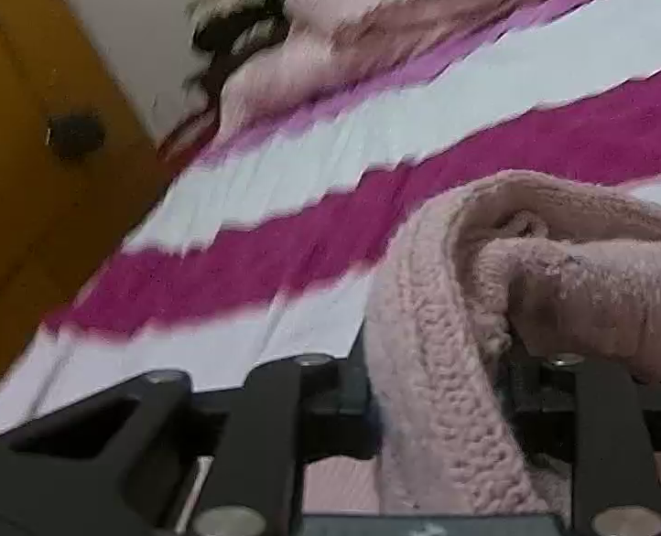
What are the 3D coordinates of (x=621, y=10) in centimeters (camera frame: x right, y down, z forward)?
(33.2, -29.4, 69.1)

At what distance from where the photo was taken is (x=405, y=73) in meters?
0.977

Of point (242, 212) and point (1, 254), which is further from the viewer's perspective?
point (1, 254)

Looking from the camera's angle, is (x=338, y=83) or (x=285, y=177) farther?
(x=338, y=83)

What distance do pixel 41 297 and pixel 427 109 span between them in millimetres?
1858

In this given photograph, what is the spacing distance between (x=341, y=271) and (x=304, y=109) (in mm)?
634

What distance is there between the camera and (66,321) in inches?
31.72

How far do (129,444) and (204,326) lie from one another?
547mm

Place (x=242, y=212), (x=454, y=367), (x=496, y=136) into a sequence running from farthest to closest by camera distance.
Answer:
(x=242, y=212)
(x=496, y=136)
(x=454, y=367)

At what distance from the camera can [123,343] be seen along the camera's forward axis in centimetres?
69.2

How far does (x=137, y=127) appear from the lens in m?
2.726

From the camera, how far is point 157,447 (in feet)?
0.269

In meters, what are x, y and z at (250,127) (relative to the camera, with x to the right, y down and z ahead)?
(-0.148, -0.252, 1.214)

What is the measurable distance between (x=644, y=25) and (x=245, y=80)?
0.748 m

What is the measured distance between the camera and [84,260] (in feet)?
7.871

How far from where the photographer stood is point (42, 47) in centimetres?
240.1

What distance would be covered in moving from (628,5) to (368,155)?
35.3cm

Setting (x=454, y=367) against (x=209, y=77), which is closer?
(x=454, y=367)

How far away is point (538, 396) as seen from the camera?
96 mm

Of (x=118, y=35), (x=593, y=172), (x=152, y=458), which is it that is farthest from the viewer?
(x=118, y=35)

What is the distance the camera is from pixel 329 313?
0.506 metres

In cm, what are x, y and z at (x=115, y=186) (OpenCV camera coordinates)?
(-85.3, -30.0, 258.4)

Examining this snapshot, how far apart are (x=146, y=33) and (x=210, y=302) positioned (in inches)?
85.37
